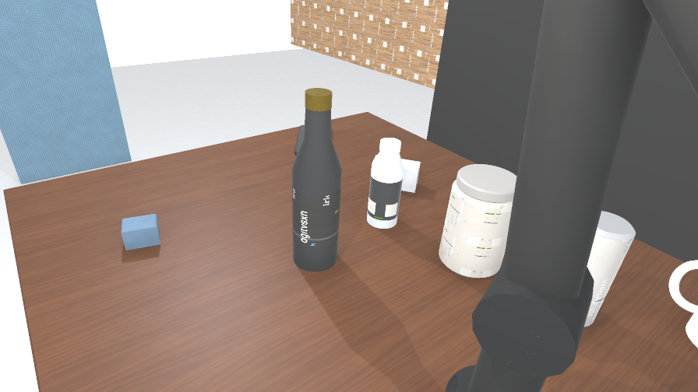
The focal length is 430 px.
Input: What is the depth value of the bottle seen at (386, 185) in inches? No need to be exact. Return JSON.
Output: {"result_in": 24}
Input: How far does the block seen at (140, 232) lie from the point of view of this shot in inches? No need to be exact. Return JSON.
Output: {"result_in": 23}
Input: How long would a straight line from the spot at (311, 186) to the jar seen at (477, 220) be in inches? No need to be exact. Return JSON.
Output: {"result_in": 8}
